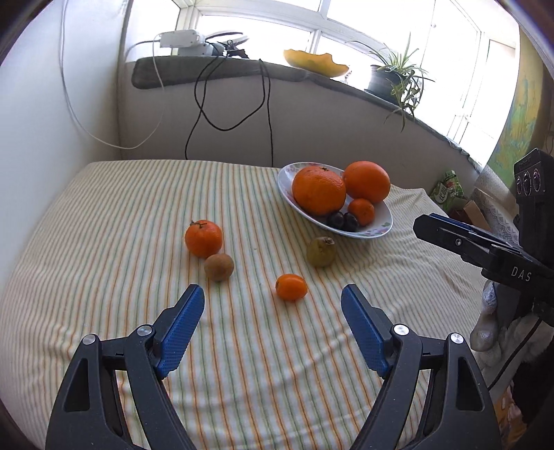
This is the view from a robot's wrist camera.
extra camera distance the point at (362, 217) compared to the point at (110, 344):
21.2 centimeters
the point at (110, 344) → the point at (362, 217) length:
29.1 centimeters
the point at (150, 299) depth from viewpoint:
15.4 centimeters
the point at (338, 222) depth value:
25.3 centimeters
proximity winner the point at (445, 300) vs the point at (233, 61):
the point at (445, 300)
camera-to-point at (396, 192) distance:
42.0 centimeters
